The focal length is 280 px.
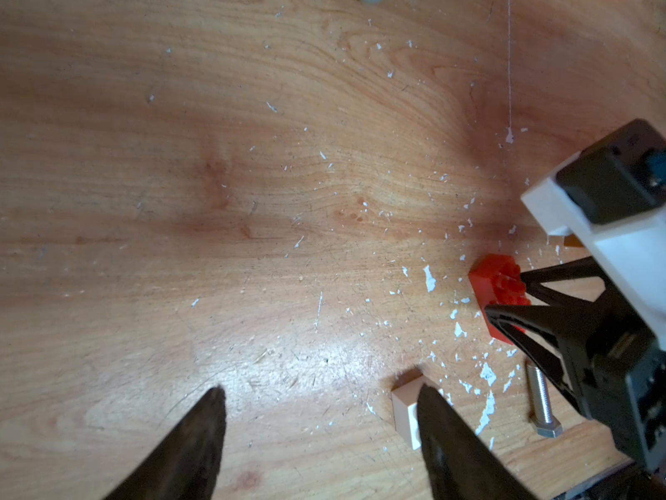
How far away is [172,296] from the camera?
0.145 metres

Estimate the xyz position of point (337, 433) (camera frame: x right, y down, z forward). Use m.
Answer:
(0.002, 0.118, 0.197)

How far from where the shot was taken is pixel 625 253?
0.465ft

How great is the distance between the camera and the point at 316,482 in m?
0.193

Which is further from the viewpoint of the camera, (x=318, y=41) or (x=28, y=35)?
(x=318, y=41)

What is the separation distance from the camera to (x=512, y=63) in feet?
0.801

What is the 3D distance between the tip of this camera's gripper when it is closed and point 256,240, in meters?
0.093

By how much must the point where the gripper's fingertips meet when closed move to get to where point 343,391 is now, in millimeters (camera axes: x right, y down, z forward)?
(12, 43, 100)

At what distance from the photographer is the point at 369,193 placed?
0.192 m

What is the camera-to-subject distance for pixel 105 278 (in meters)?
0.131

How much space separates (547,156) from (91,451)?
393 mm

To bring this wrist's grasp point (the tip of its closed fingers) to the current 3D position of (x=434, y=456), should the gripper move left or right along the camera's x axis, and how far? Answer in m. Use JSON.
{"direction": "right", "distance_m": 0.034}

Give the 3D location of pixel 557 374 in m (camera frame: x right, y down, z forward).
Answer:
(0.148, 0.077, 0.196)

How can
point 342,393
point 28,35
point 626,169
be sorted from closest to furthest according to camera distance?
point 28,35, point 626,169, point 342,393

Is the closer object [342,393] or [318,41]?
[318,41]

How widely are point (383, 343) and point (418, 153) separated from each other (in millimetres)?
132

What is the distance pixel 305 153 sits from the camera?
6.69 inches

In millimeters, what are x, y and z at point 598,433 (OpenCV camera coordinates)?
(316, 205, 359)

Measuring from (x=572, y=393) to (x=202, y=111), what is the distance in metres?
0.266

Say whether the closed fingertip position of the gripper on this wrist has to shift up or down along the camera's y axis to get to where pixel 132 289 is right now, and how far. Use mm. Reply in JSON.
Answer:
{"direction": "up", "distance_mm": 29}

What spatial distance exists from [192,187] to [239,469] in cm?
15.7

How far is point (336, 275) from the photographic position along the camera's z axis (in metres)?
0.187

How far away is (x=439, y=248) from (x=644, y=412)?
129 millimetres

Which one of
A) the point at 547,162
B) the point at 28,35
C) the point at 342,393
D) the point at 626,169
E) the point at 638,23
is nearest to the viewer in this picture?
the point at 28,35

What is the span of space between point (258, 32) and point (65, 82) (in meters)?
0.096

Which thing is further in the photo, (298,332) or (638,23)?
(638,23)

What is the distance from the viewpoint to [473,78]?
226 millimetres
